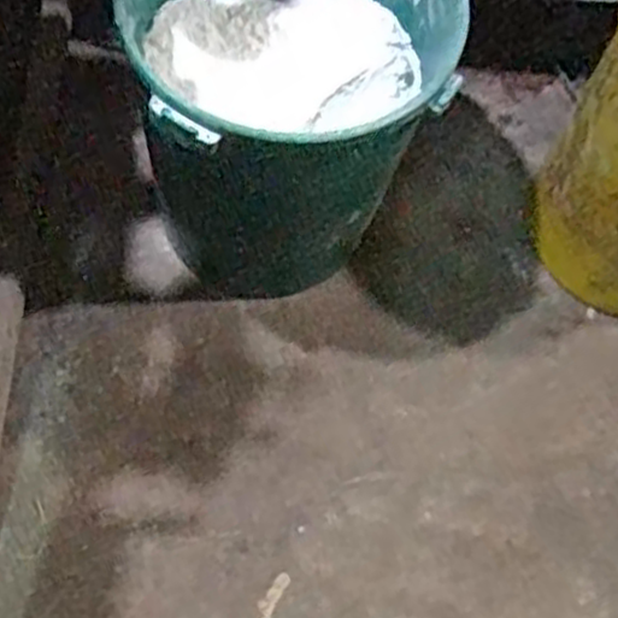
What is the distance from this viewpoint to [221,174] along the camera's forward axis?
142.9 centimetres

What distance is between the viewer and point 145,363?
146.6 centimetres

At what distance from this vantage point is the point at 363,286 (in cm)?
158.4

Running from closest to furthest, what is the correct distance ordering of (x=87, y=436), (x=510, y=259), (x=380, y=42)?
(x=380, y=42) < (x=87, y=436) < (x=510, y=259)

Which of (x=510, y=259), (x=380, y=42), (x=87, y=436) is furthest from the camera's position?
(x=510, y=259)

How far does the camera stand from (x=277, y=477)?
1402mm

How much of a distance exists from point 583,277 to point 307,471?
58.4cm

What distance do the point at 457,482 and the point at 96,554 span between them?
59.3 centimetres

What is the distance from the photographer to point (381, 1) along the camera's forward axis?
4.275 ft

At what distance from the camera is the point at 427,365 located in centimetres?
152.1

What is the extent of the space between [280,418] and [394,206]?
47.2cm

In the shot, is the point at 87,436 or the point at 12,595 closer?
the point at 12,595

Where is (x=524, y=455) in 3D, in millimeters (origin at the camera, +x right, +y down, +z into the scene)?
(361, 247, 1468)

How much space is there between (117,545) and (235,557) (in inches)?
7.44

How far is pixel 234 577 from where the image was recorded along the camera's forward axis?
1332 millimetres

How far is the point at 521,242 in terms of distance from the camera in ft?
5.359

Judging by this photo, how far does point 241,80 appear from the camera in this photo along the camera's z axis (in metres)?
1.321

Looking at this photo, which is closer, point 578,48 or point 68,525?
point 68,525

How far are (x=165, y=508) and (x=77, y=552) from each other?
0.501ft

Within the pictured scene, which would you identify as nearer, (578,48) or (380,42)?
(380,42)

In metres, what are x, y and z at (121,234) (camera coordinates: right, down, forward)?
(-0.357, -0.142, 1.610)

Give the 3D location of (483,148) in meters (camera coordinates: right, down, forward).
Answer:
(0.333, -0.306, 1.673)

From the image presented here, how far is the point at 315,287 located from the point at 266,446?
308mm
